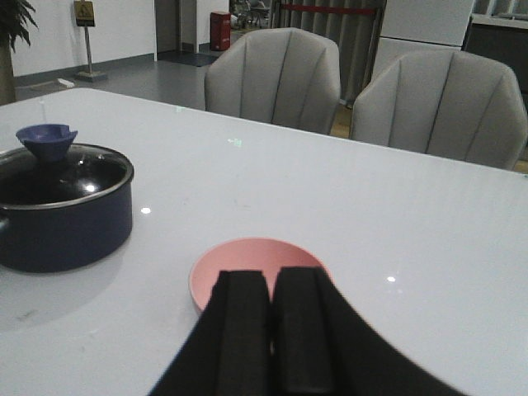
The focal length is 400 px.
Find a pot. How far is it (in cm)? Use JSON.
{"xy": [67, 205], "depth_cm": 40.8}
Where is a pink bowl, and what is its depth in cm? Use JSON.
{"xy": [265, 255], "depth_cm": 43.6}
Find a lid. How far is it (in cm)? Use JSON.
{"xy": [91, 171], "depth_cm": 46.9}
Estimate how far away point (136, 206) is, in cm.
58.1
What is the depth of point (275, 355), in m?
0.093
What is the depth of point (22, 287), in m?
0.423
